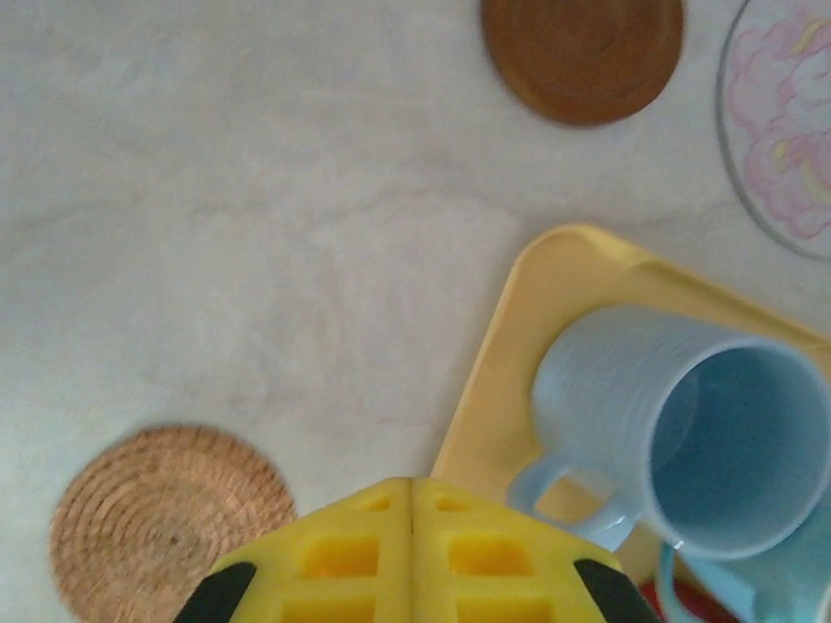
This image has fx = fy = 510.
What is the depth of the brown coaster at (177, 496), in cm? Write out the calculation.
True span ≈ 10.3 cm
Edge pixels: (64, 597), (247, 445)
Apparent span = √((247 - 64)² + (597 - 445)²) = 238 px
Depth = focal length · true span / apparent span = 510 · 10.3 / 238 = 22.1 cm
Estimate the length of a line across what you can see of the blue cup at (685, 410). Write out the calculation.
True span ≈ 8.5 cm
Edge pixels: (657, 532), (706, 324)
Apparent span = √((706 - 657)² + (532 - 324)²) = 214 px
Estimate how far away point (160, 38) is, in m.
0.221
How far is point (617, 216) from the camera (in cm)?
27.5
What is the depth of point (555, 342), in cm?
26.5
